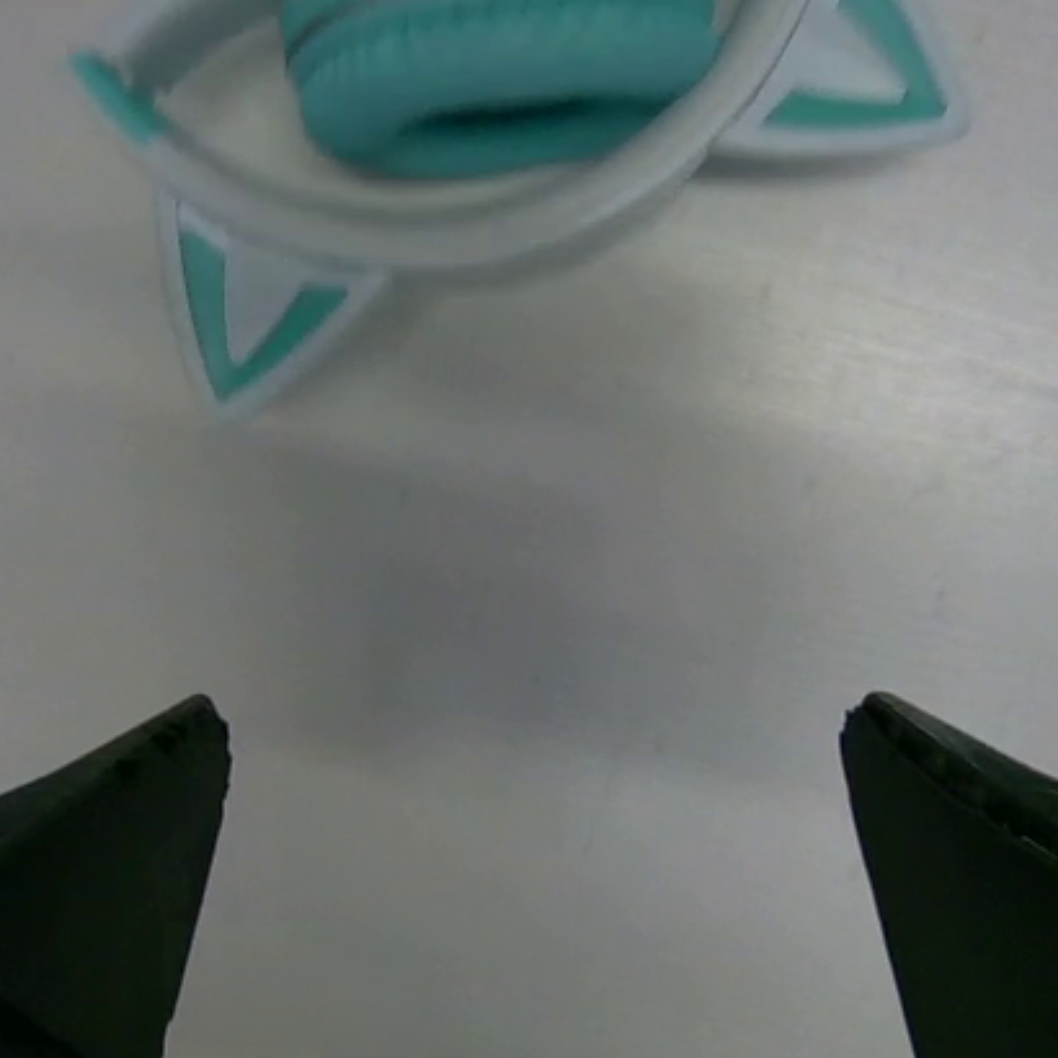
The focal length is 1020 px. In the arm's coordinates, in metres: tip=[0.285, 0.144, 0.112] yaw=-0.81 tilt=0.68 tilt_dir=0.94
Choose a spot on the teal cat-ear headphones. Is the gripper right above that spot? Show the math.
Teal cat-ear headphones: pixel (447, 52)
Spot straight below the gripper: (602, 564)
Gap right in the picture ≈ -0.022 m
Gap up in the picture ≈ 0.108 m
Picture right, in the arm's axes = (cos(yaw), sin(yaw)) = (cos(-0.81), sin(-0.81)) = (0.689, -0.724)
Picture up, in the arm's axes = (-sin(yaw), cos(yaw)) = (0.724, 0.689)
Move = gap right × picture right + gap up × picture up = -0.022 × (0.689, -0.724) + 0.108 × (0.724, 0.689) = (0.063, 0.090) m
New position = tip + move = (0.285, 0.144) + (0.063, 0.090) = (0.348, 0.234) m
Length of the move = √(0.063² + 0.090²) = 0.110 m
Lined up (within 0.02 m)? 0.110 ≥ 0.02, so no
